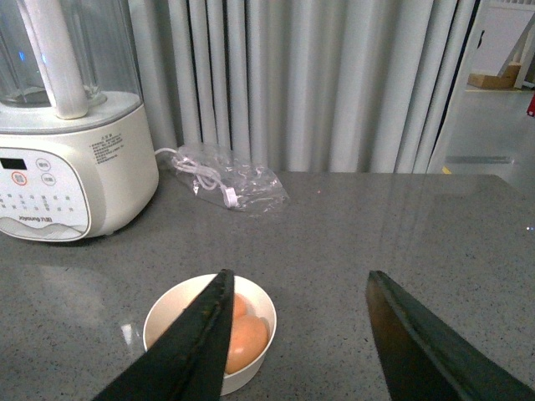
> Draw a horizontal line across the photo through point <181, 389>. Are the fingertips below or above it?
above
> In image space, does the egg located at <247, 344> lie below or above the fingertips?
below
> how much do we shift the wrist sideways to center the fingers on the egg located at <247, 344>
26mm left
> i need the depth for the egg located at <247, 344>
285mm
